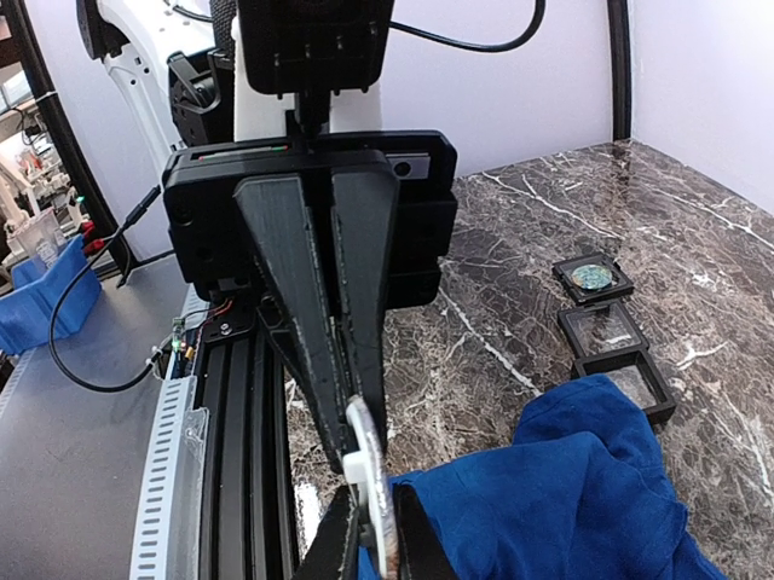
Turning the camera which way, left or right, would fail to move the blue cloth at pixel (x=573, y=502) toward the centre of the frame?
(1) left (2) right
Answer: 1
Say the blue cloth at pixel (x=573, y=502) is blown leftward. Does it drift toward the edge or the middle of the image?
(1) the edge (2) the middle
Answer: 2
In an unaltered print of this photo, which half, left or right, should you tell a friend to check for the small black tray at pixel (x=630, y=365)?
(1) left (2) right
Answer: 2
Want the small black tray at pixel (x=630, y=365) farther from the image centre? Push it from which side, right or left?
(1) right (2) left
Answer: 2
